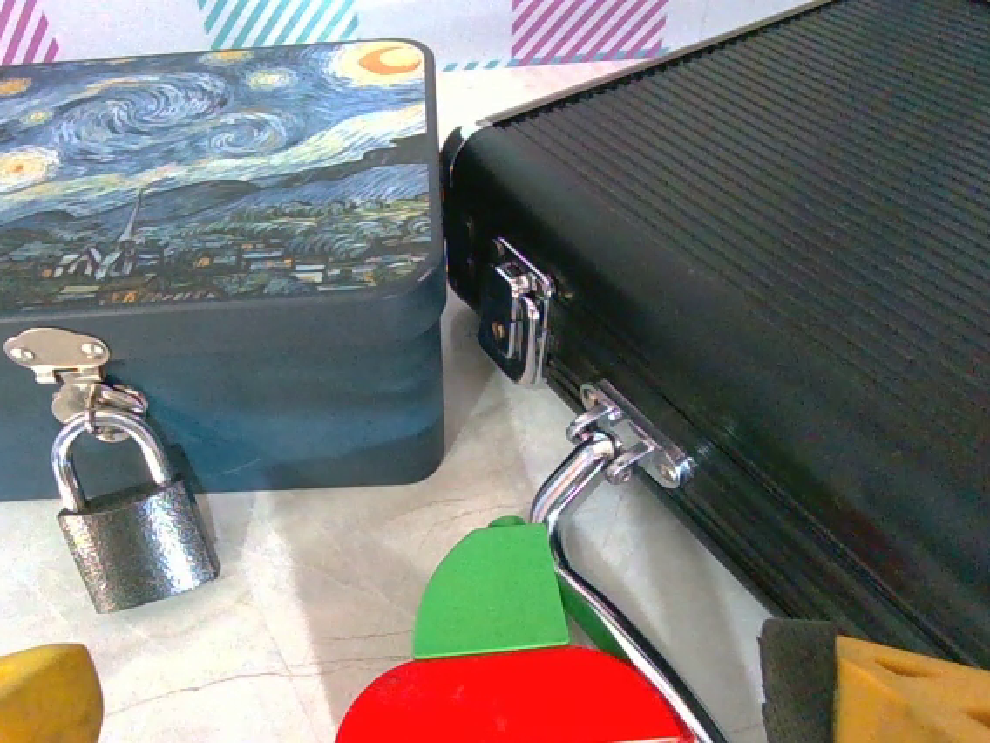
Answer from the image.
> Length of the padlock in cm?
4.8 cm
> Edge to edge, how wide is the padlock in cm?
3.0 cm
